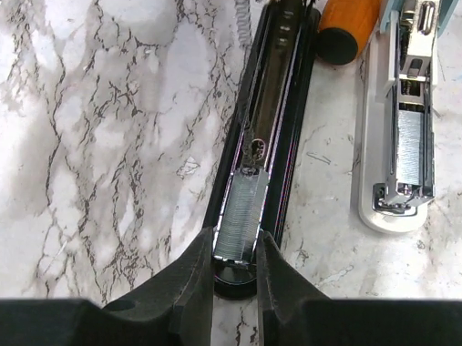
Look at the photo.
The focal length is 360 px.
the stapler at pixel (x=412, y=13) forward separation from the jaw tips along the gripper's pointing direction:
8 cm.
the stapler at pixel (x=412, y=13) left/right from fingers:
8 cm right.
